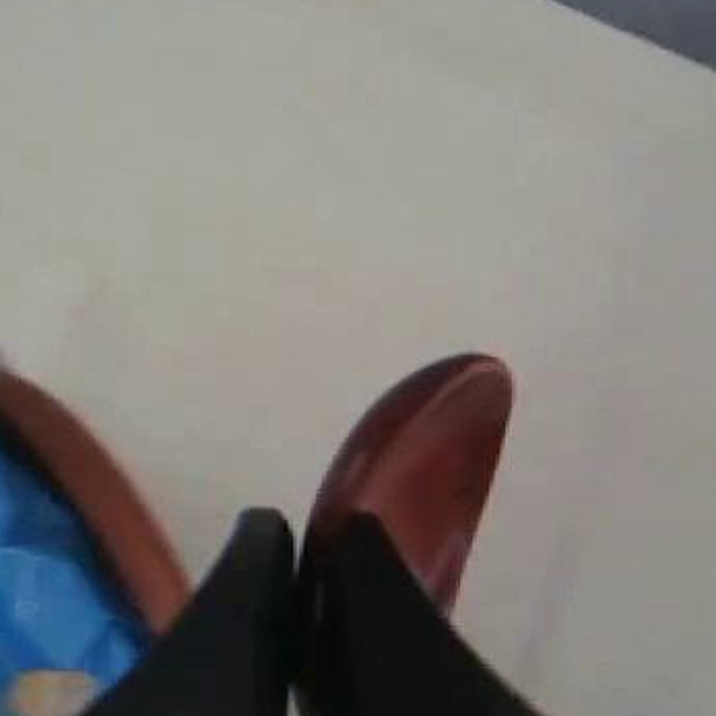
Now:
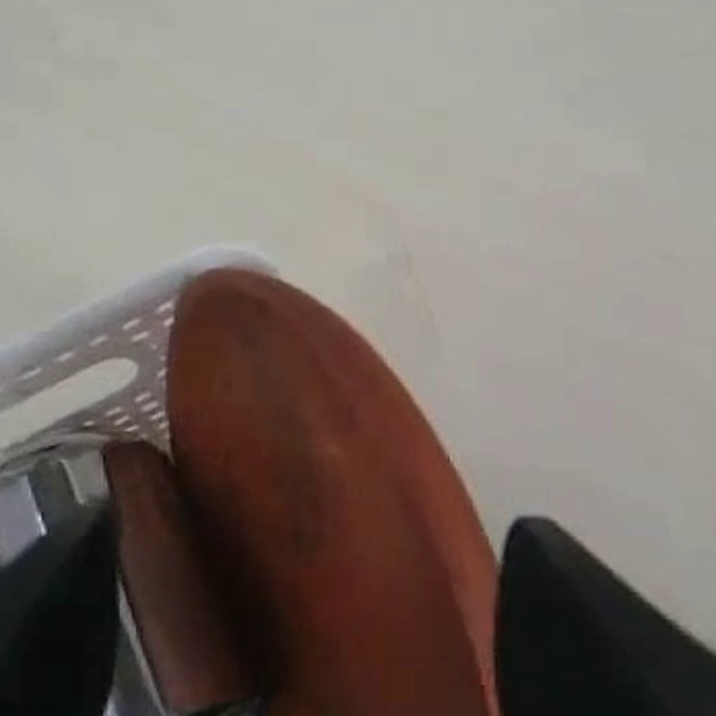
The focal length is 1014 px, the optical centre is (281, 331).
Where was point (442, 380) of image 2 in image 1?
[145, 393]
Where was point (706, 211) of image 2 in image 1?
[336, 233]
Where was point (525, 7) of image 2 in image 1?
[181, 59]
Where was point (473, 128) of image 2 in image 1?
[149, 171]
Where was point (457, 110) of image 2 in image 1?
[133, 154]
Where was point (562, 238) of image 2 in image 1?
[230, 263]
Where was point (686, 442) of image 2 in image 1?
[334, 420]
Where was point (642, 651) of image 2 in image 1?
on the gripper
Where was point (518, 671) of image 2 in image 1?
on the gripper
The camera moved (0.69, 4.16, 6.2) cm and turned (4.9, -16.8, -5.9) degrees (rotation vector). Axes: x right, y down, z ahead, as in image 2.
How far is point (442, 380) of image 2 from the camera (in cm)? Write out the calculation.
In image 1: (145, 393)
Lens distortion: small
Without the rotation = (145, 393) rotated by (-4.9, 16.8, 5.9) degrees = (434, 482)
Disparity in y = 482 − 380 = 102 px
Pixels from centre = 482 − 331 = 151 px
Depth = (focal length × move down − pixels from centre × move ahead) / disparity = (1014 × 4.16 − 151 × 6.2) / 102 = (4218.24 − 936.2) / 102 = 3282.04 / 102 = 32.2 cm
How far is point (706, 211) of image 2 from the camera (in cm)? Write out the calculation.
In image 1: (336, 233)
Lens distortion: small
Without the rotation = (336, 233) rotated by (-4.9, 16.8, 5.9) degrees = (653, 340)
Disparity in y = 340 − 211 = 129 px
Pixels from centre = 340 − 331 = 9 px
Depth = (focal length × move down − pixels from centre × move ahead) / disparity = (1014 × 4.16 − 9 × 6.2) / 129 = (4218.24 − 55.8) / 129 = 4162.44 / 129 = 32.3 cm
